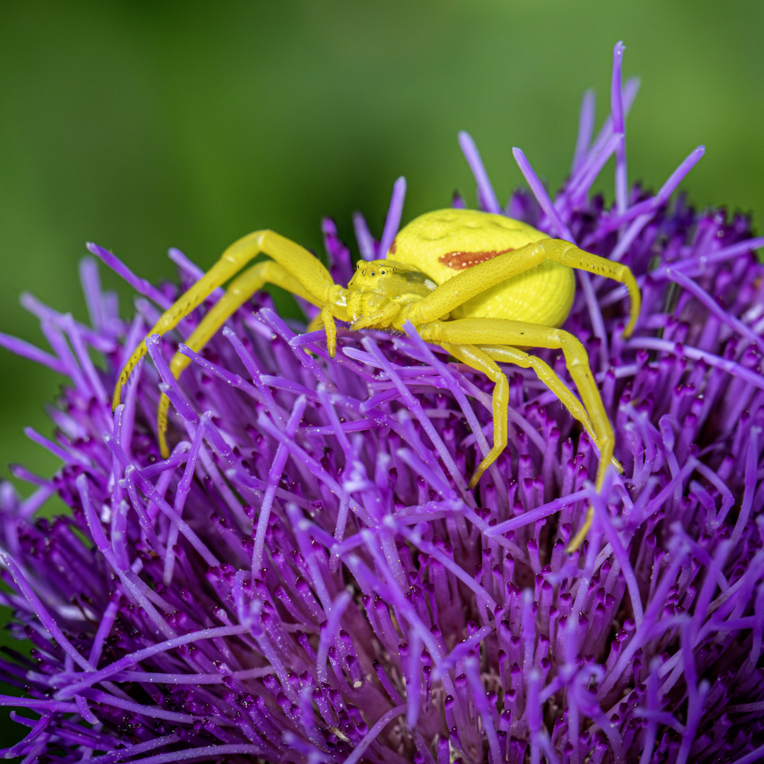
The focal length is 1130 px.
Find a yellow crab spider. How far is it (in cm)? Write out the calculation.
Location: (442, 302)
Opposite edges: (182, 294), (632, 323)
Span in pixels = √((632 − 182)² + (323 − 294)²) = 451 px
Actual span ≈ 1.8 cm
Depth = focal length × actual span ÷ span in pixels = 1130 × 1.8 ÷ 451 = 4.5 cm
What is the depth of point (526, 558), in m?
0.043
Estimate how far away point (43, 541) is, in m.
0.051
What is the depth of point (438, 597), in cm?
4.3
